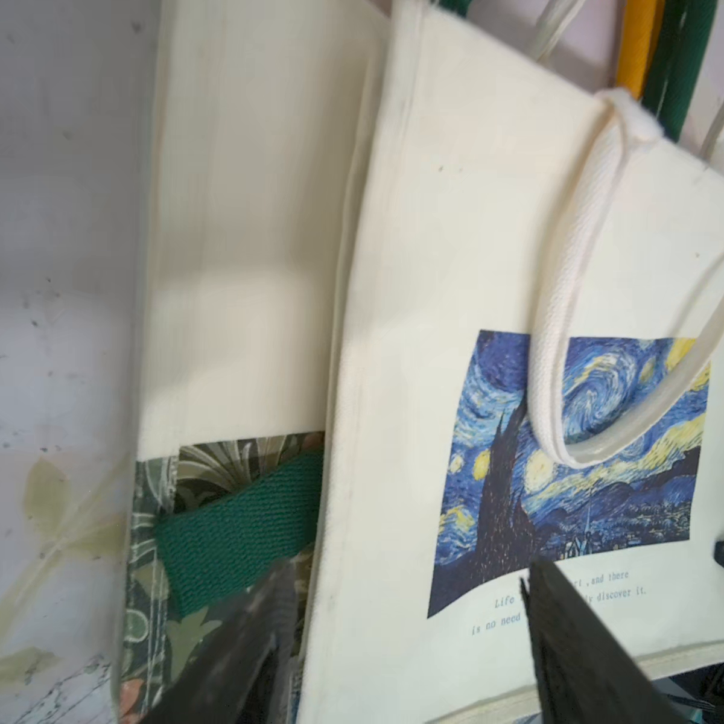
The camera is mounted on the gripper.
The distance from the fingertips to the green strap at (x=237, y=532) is 3 inches.
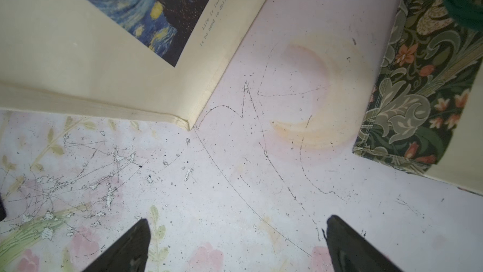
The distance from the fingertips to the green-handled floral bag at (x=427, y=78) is 9 inches.
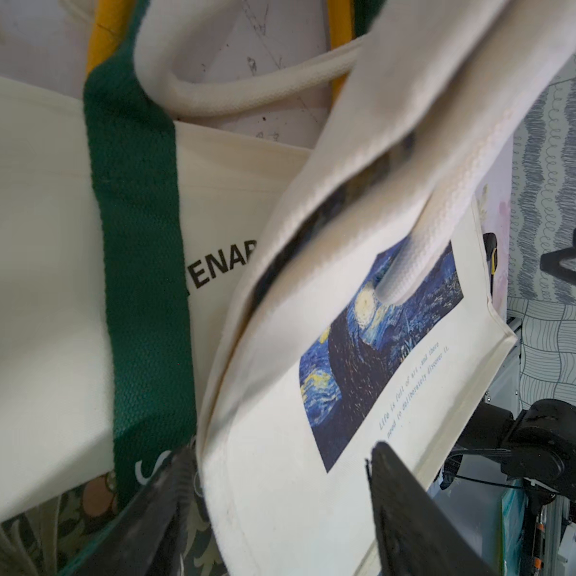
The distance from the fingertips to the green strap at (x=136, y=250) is 4 inches.
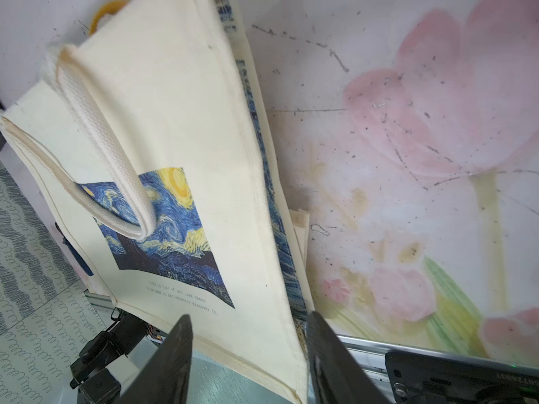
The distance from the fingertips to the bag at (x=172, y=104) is 5 inches.
